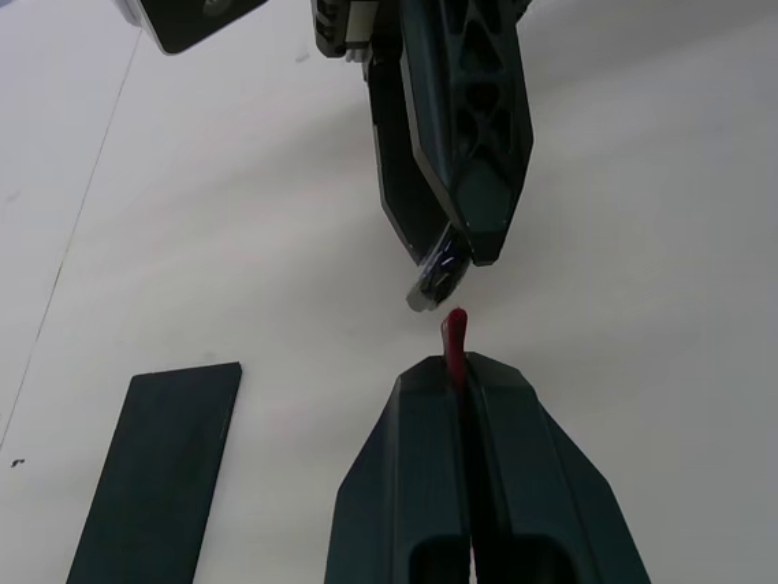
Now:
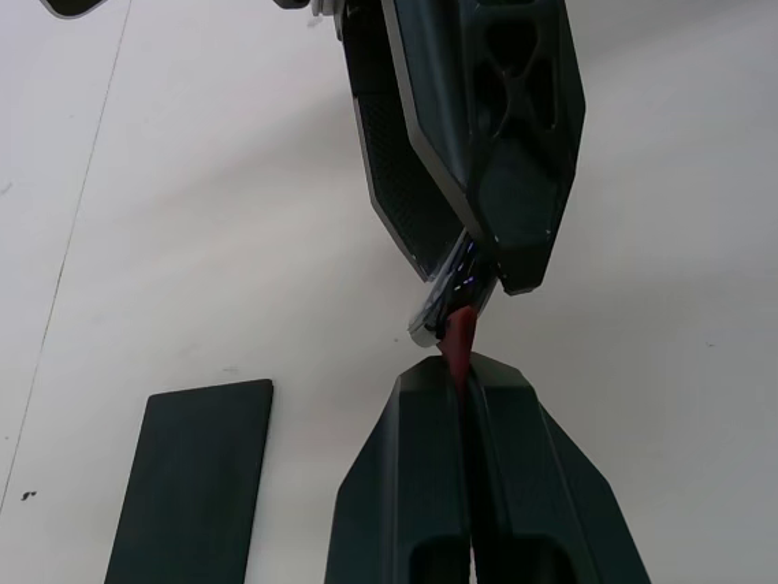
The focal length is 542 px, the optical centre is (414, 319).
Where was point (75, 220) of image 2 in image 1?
[77, 220]
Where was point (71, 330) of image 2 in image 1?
[66, 318]
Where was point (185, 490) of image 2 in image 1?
[157, 459]
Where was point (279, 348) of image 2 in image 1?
[251, 336]
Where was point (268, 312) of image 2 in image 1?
[244, 305]
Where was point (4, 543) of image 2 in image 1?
out of view
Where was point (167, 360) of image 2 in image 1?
[151, 346]
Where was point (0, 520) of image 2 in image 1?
out of view
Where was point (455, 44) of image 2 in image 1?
moved
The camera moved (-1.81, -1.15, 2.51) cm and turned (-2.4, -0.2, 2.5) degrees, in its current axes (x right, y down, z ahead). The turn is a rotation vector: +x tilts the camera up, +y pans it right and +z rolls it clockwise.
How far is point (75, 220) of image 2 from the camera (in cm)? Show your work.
Same point in image 1: (77, 220)
Lens distortion: small
With the camera's turn undone = (77, 220) rotated by (2.4, 0.2, -2.5) degrees = (72, 211)
Parallax in y = 211 − 220 = -9 px, too small to triangulate
Depth by eye ≈ 35.2 cm
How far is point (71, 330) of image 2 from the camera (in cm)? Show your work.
Same point in image 1: (66, 318)
Lens distortion: small
With the camera's turn undone = (66, 318) rotated by (2.4, 0.2, -2.5) degrees = (68, 310)
Parallax in y = 310 − 330 = -20 px
Pixels from centre = 310 − 319 = -9 px
Depth = (focal length × move down − pixels from centre × move ahead) ÷ parallax = (542 × (-1.15) − (-9) × 2.51) ÷ (-20) = (-623.3 − (-22.59)) ÷ (-20) = -600.71 ÷ (-20) = 30.0 cm
